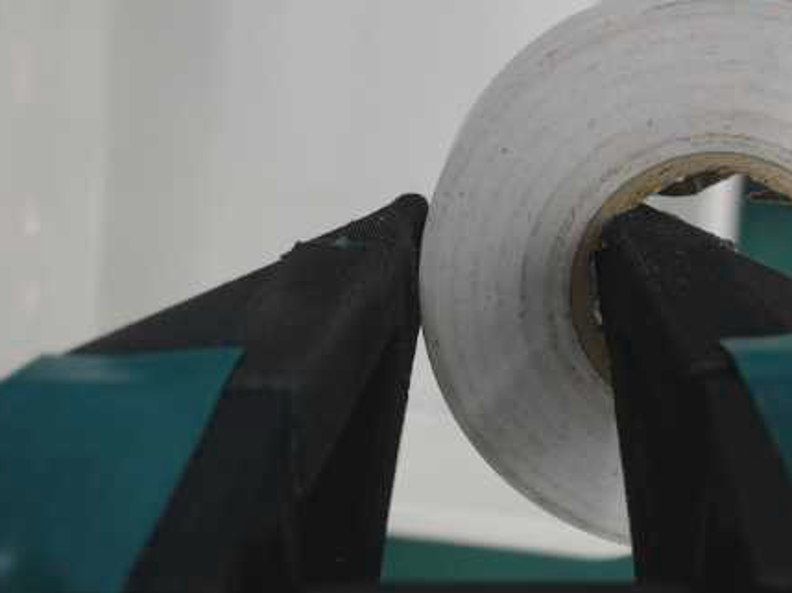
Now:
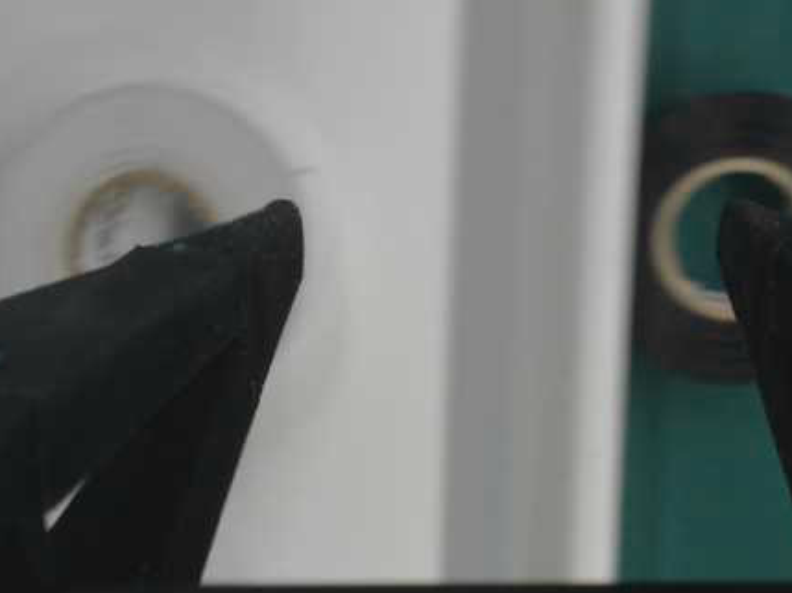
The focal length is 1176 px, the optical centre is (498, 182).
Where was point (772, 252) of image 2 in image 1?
on the gripper
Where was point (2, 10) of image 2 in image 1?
out of view
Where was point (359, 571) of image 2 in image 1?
hidden
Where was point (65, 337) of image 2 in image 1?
on the gripper
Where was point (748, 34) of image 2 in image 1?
out of view
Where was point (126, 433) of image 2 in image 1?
on the gripper
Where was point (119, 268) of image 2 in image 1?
on the gripper
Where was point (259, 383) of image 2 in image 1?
on the gripper
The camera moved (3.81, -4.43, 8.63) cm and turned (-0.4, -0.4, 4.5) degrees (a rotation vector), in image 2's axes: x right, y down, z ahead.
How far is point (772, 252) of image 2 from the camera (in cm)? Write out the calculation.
Match in image 1: it moves with the camera, so can't triangulate
Depth ≈ 14.3 cm
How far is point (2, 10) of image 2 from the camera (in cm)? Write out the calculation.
Match in image 1: out of view, so can't triangulate
Depth ≈ 29.5 cm
